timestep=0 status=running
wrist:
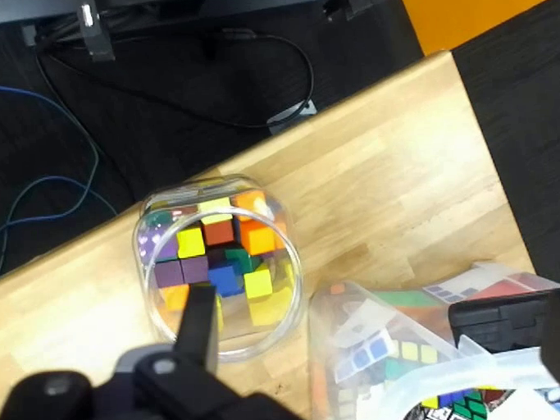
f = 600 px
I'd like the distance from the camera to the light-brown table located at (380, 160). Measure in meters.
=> 0.66 m
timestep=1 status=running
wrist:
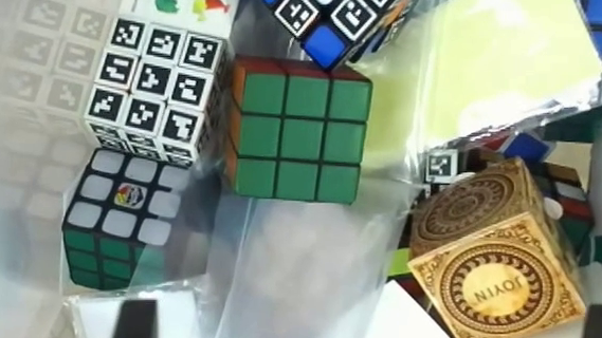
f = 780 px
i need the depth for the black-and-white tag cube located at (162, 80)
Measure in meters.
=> 0.37 m
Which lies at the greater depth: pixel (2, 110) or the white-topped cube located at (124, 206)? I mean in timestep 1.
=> the white-topped cube located at (124, 206)
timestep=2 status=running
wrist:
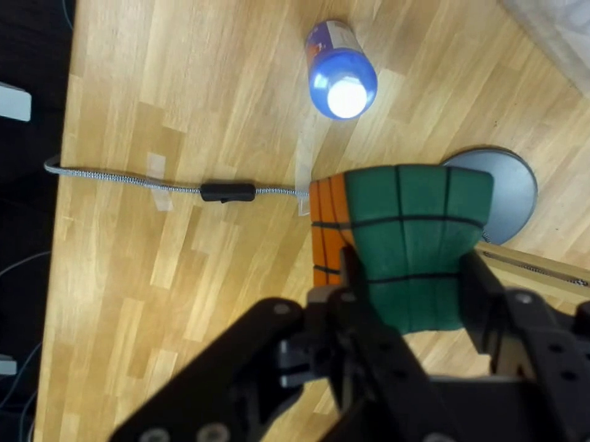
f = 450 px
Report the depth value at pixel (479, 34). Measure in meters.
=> 0.44 m
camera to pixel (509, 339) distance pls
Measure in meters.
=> 0.11 m
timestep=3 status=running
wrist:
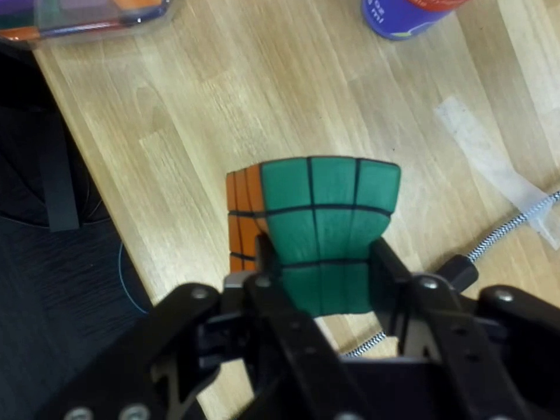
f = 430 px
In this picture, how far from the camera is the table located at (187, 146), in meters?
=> 0.28 m
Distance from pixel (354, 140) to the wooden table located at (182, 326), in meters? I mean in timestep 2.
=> 0.36 m
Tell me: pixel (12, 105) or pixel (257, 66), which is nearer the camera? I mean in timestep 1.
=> pixel (12, 105)
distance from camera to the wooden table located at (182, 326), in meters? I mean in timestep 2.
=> 0.66 m
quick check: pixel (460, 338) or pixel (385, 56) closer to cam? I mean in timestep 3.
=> pixel (460, 338)
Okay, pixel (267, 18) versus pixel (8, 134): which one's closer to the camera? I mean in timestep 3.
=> pixel (267, 18)
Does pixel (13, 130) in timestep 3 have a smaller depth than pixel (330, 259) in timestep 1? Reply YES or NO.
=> NO
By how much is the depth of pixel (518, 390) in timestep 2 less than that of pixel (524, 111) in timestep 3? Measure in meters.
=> 0.21 m
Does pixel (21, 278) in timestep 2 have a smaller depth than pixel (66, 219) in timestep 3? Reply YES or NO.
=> NO
